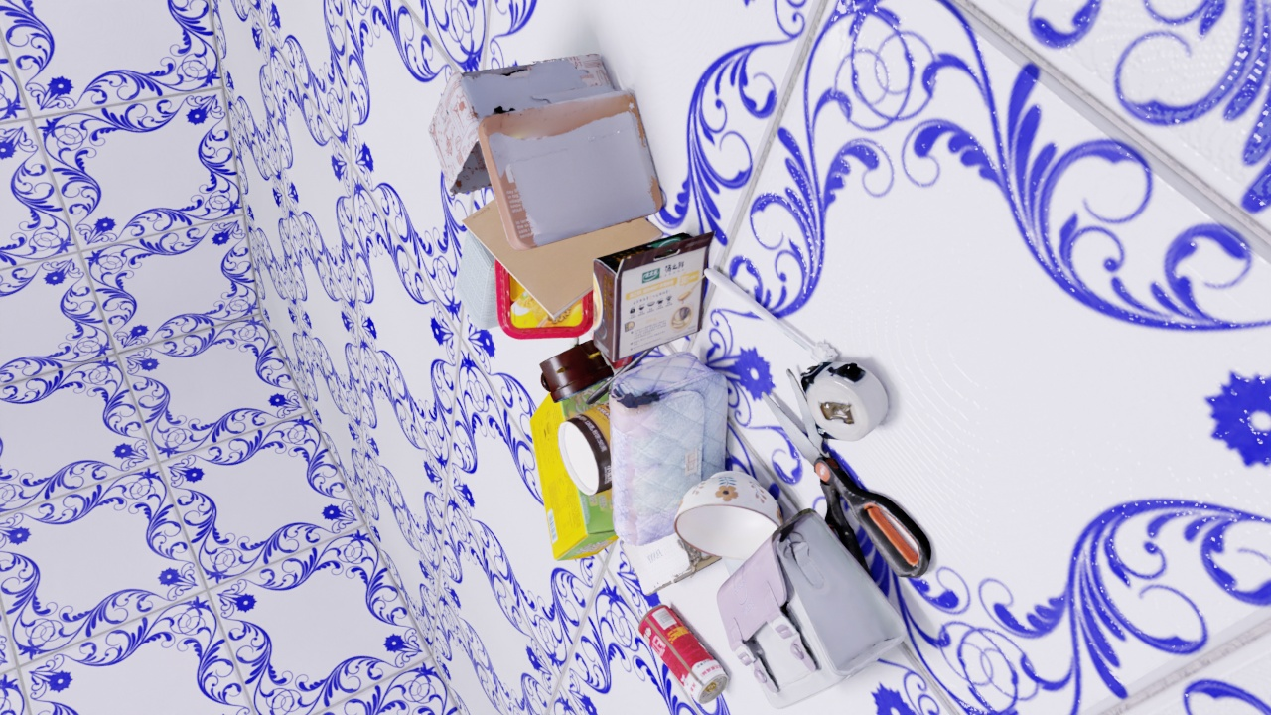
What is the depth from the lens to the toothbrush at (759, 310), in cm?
85.5
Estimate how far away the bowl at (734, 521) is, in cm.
95.5
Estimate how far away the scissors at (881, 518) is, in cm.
85.2
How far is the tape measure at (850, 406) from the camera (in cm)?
77.8
